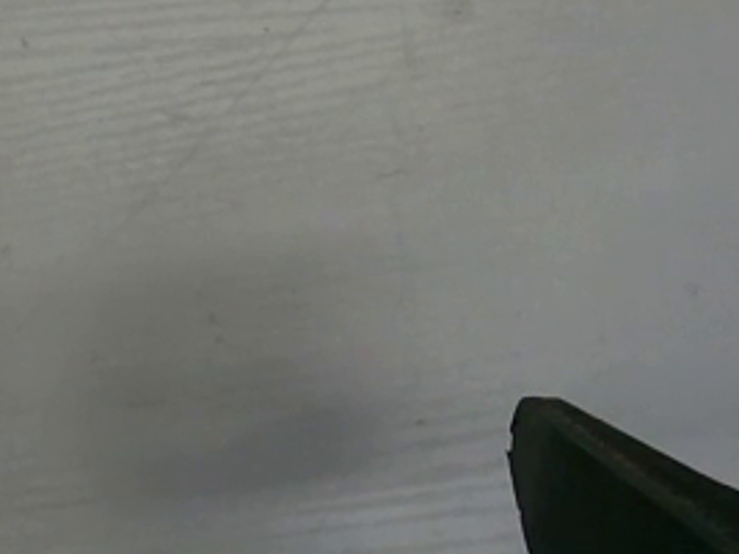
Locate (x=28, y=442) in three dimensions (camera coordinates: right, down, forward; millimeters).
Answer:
(-69, 33, 212)

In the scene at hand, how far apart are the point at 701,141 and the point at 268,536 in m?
0.118

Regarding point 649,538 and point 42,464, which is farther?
point 42,464

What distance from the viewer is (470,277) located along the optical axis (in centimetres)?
22.4

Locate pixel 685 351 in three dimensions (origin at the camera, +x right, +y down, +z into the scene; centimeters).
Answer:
(6.3, 1.5, 23.2)

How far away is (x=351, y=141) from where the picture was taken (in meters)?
0.218

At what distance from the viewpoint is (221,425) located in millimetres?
218

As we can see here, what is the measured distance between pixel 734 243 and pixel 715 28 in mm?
43

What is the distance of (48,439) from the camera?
0.698ft

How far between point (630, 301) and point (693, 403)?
0.025 m

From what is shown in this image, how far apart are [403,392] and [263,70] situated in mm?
71

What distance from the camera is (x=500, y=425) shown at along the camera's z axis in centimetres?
22.7

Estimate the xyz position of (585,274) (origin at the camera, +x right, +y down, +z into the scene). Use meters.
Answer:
(0.043, -0.001, 0.227)

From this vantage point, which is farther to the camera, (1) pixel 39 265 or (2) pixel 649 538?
(1) pixel 39 265

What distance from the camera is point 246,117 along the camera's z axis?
0.214 meters

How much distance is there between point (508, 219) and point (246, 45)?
63 mm

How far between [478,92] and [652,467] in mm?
118

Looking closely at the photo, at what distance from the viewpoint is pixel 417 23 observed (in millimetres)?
218

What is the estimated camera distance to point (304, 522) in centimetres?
22.2

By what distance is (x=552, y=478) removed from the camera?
0.450 ft
